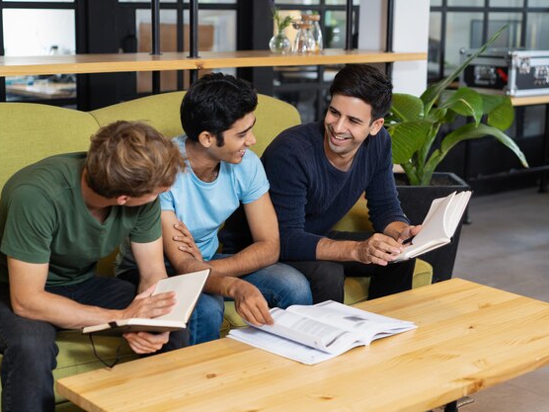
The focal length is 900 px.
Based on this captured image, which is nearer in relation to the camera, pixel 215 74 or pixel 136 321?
pixel 136 321

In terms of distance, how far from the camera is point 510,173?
5716 mm

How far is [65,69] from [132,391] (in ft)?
4.81

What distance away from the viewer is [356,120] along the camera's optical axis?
271 cm

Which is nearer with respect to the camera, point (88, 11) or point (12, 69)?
point (12, 69)

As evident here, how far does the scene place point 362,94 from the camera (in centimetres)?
270

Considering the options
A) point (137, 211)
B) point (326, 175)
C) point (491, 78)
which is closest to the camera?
point (137, 211)

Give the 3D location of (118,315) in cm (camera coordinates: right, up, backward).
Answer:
(-36, -25, -210)

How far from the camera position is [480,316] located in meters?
2.34

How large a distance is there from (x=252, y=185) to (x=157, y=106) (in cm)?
51

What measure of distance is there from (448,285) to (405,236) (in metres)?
0.24

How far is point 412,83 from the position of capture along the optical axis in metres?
4.35

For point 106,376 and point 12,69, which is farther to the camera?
point 12,69

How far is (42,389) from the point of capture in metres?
2.03

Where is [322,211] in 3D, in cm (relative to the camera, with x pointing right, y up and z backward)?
(15, -2, -289)

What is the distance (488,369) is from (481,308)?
439mm

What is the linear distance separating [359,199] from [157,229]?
1.13 metres

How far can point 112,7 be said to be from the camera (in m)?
3.94

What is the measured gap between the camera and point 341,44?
5.04 meters

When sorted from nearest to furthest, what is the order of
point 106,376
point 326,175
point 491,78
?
point 106,376 → point 326,175 → point 491,78

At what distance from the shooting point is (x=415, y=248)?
240 centimetres

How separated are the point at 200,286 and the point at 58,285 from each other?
477mm

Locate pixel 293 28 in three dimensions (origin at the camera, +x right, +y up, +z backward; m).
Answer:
(0.08, 0.75, -3.80)
